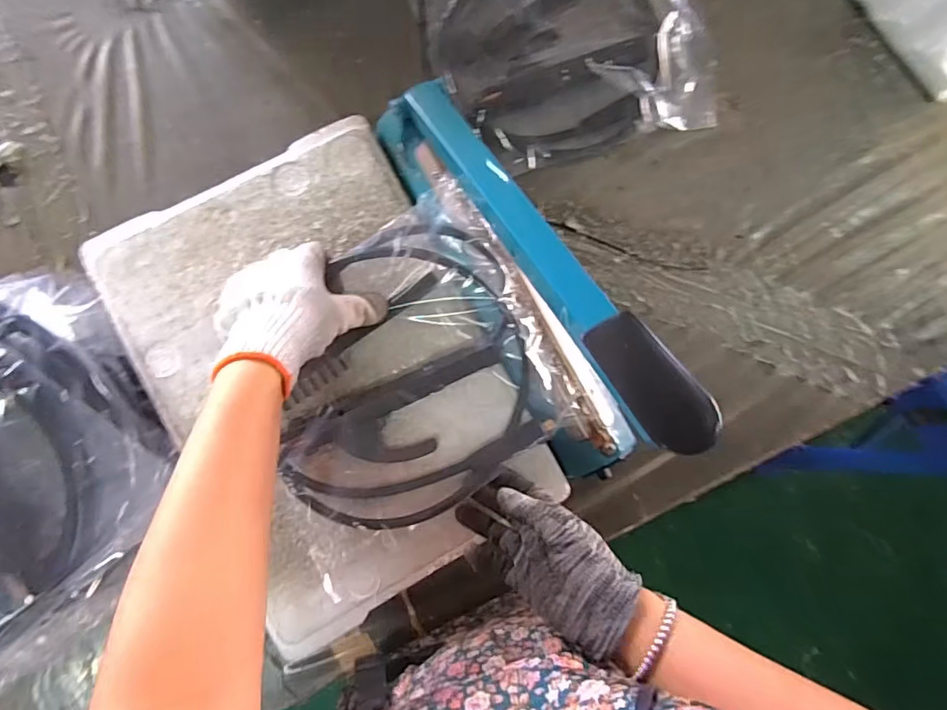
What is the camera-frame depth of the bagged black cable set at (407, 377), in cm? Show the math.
Edges: (283, 479), (519, 316)
True span parallel to the image plane ≈ 25.0 cm
Apparent span = sqrt((519 - 283)^2 + (479 - 316)^2) = 287 px
Focal length ≈ 520 px
Depth = focal length * true span / apparent span = 520 * 25.0 / 287 = 45.3 cm
